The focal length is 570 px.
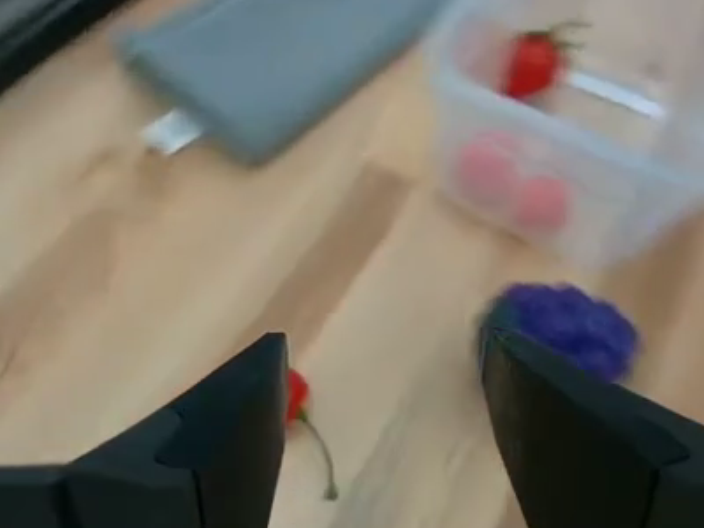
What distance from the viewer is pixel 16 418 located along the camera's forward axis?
0.219m

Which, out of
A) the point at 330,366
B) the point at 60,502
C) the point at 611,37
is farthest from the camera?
the point at 611,37

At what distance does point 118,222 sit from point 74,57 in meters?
0.124

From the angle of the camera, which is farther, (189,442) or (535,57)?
(535,57)

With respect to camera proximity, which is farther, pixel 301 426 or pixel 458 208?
pixel 458 208

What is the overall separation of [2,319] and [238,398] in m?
0.213

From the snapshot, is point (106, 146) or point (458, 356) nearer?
point (458, 356)

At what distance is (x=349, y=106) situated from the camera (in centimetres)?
31.1

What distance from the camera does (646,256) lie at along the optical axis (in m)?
0.272

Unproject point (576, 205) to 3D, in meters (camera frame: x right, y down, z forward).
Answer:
(0.087, -0.023, 0.223)

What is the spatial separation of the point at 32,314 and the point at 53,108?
0.408ft

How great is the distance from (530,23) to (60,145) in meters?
0.283

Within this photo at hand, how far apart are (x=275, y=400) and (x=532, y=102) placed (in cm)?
26.9

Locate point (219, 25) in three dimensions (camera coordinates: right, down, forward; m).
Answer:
(-0.075, -0.133, 0.313)

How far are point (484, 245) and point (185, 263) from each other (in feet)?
0.456

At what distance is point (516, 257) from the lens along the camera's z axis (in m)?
0.268

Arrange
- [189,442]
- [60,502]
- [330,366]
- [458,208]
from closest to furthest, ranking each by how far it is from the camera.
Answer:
1. [60,502]
2. [189,442]
3. [330,366]
4. [458,208]

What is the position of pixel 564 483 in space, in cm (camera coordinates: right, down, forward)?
(2.8, 2.9, 7.7)

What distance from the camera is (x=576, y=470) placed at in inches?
2.90

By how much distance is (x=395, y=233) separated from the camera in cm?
27.2

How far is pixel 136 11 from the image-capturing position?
13.56 inches

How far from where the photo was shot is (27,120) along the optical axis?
0.296m

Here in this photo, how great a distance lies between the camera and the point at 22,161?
0.926ft
